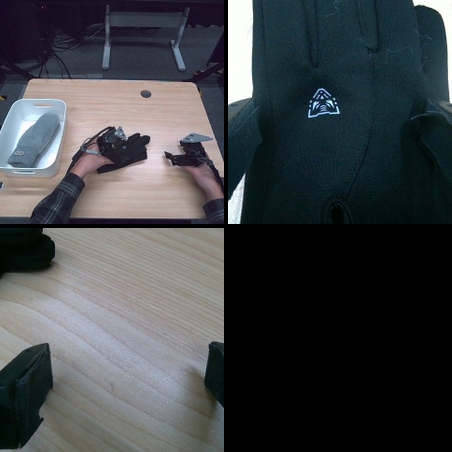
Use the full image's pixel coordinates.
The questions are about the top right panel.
will need to grip the small pale triangular emblem at (323, 103), how wide is it
Reply in plain English. The small pale triangular emblem at (323, 103) is approximately 1.3 centimetres in width.
Please give distance of the glove at (332, 120) from the small pale triangular emblem at (323, 103). Reply in plain English. Taking depth into account, the glove at (332, 120) and the small pale triangular emblem at (323, 103) are 1.0 centimetres apart.
